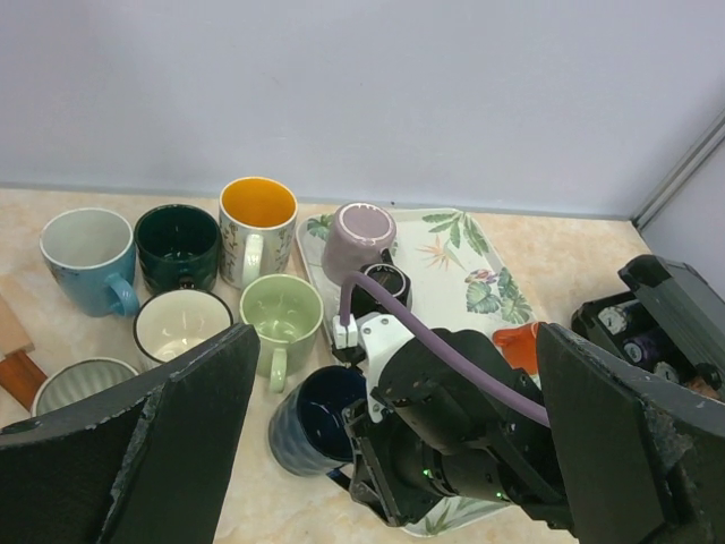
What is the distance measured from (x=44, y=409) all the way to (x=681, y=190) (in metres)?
1.045

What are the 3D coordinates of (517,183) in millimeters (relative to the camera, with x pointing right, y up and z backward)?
(274, 157, -848)

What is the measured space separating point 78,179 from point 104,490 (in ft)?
2.387

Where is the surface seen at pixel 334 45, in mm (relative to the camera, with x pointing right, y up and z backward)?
(-33, 279, -605)

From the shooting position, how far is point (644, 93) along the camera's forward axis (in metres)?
0.739

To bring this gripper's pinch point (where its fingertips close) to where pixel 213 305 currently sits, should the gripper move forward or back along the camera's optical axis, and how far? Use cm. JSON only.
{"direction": "forward", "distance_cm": 35.4}

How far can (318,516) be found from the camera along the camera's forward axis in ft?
1.579

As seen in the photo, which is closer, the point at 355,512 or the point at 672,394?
the point at 672,394

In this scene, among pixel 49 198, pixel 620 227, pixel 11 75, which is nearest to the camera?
pixel 11 75

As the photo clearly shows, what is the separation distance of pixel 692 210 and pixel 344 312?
0.834 m

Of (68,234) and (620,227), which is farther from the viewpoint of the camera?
(620,227)

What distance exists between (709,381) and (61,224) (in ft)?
2.384

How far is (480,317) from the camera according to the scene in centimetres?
68.5

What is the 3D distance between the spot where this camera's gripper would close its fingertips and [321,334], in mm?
476

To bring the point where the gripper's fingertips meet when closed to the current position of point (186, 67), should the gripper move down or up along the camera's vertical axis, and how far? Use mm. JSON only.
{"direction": "up", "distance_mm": 264}

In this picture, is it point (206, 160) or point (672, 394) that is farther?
point (206, 160)

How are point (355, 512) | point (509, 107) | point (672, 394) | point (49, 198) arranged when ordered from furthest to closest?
1. point (509, 107)
2. point (49, 198)
3. point (355, 512)
4. point (672, 394)

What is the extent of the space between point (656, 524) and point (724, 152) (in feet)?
3.248

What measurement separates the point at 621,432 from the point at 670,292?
0.592 m

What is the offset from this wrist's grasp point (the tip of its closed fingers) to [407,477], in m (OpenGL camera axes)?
(0.023, -0.130, -0.204)

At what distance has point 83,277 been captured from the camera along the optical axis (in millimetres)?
490

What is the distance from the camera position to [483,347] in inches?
11.00

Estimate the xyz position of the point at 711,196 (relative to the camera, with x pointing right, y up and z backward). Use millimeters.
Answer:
(640, 138, -847)

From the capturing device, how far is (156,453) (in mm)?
90

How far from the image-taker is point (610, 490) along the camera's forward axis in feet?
0.314

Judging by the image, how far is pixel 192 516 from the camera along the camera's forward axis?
0.344 ft

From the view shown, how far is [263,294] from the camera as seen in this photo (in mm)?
557
